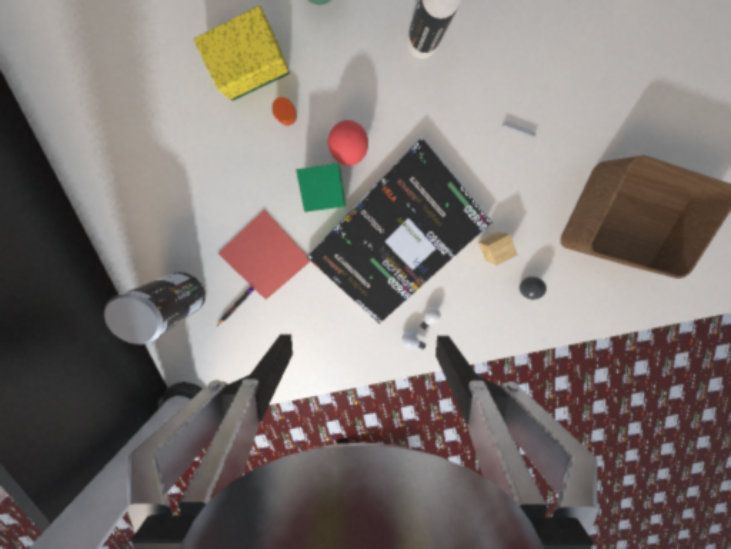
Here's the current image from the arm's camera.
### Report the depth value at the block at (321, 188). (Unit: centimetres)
34.8 centimetres

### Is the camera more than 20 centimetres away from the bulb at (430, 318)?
yes

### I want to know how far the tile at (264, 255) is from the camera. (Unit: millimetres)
426 millimetres

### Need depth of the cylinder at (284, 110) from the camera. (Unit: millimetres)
352 millimetres

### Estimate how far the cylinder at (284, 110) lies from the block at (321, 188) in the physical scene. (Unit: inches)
4.7 inches

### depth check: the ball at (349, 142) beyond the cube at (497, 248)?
no

